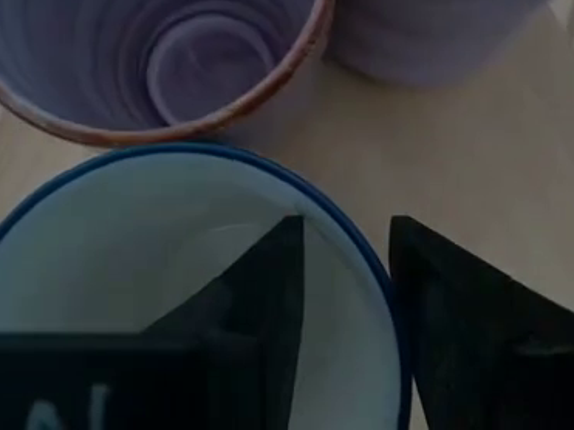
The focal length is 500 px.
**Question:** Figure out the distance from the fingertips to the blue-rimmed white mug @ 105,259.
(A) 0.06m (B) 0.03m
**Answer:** A

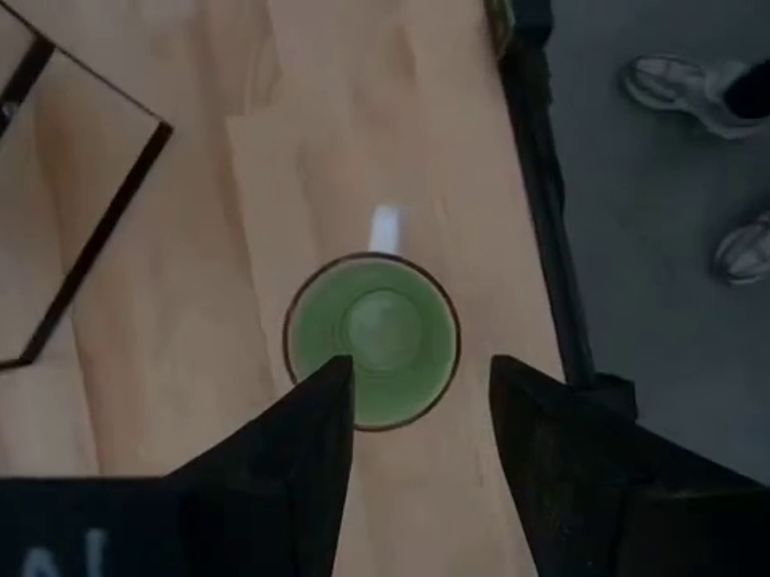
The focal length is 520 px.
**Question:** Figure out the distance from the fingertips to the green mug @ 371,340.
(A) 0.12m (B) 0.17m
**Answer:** B

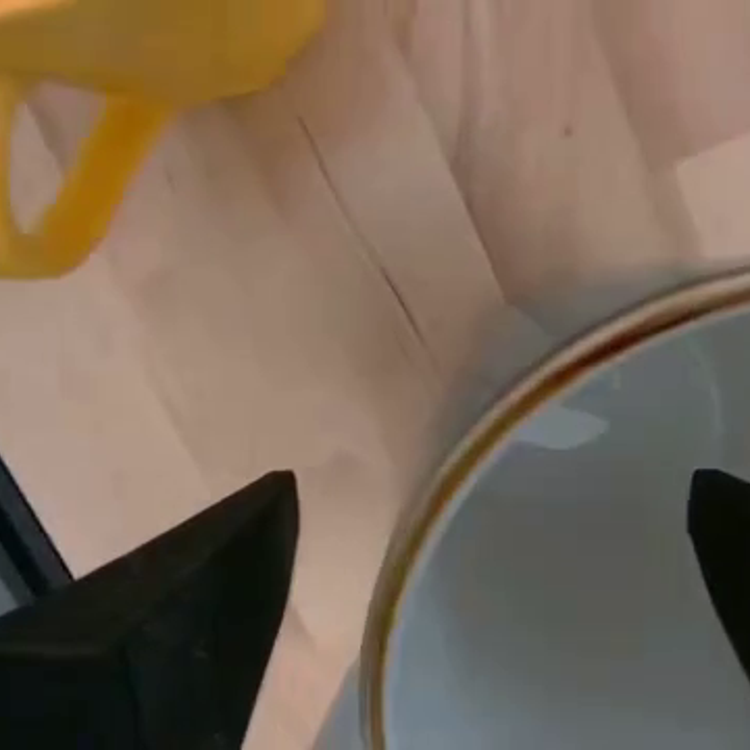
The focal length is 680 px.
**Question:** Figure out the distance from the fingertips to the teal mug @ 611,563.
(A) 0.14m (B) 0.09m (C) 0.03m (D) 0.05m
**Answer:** B

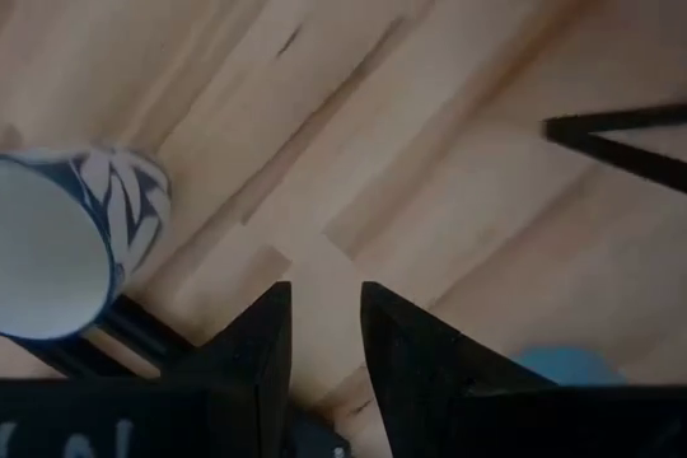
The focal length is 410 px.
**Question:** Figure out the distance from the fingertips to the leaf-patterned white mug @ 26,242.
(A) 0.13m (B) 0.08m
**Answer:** A

